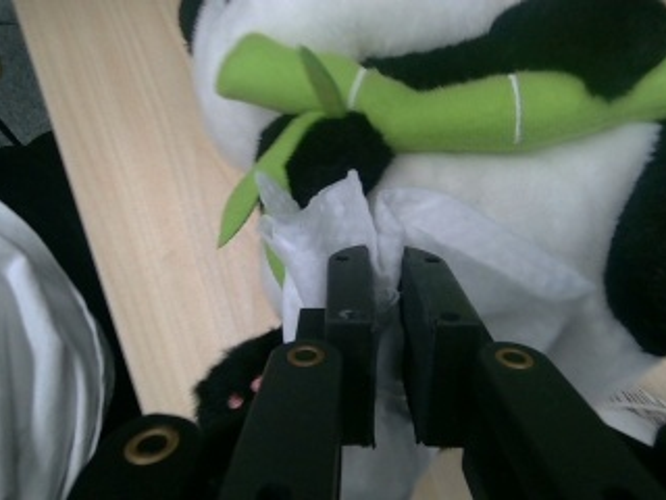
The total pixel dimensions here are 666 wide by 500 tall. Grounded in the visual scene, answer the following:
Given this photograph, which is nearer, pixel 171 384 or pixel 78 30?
pixel 171 384

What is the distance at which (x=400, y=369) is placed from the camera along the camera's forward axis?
0.09 m

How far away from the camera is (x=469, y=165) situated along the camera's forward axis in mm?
128

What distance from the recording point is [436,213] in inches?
4.23

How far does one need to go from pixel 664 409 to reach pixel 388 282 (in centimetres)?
16.4

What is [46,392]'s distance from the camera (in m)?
0.27

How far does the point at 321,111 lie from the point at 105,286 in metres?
0.15

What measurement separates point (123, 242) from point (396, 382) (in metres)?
0.18

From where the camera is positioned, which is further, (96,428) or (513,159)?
(96,428)

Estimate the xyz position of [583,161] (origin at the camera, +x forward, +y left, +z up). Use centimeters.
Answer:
(13.2, -7.4, 2.6)

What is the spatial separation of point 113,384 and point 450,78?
0.29 m

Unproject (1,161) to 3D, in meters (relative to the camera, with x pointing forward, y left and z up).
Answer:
(0.342, 0.251, 0.067)

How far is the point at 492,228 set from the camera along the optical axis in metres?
0.11

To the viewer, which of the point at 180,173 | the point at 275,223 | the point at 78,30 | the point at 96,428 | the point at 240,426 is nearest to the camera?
the point at 240,426

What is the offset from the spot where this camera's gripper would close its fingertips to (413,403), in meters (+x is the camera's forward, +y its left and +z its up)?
(-0.031, -0.005, -0.021)

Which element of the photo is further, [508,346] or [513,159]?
[513,159]

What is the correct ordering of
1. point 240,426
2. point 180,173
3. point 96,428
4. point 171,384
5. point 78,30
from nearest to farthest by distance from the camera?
point 240,426 → point 171,384 → point 180,173 → point 78,30 → point 96,428

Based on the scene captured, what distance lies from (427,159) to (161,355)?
15.3 centimetres

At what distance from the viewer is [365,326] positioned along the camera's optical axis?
7.4 cm

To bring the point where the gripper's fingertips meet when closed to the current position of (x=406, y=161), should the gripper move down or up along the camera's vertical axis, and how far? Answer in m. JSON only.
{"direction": "up", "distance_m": 0.031}

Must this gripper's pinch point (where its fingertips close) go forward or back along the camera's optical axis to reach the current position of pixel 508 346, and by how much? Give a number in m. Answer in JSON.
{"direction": "back", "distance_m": 0.043}

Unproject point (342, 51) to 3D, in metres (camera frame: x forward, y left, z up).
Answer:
(0.130, -0.003, 0.057)

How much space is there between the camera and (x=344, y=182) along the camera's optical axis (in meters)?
0.11

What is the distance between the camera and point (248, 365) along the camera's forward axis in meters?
0.11

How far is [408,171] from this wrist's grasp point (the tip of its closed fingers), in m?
0.03

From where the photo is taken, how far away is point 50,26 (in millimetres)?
257

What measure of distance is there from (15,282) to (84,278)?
0.04 metres
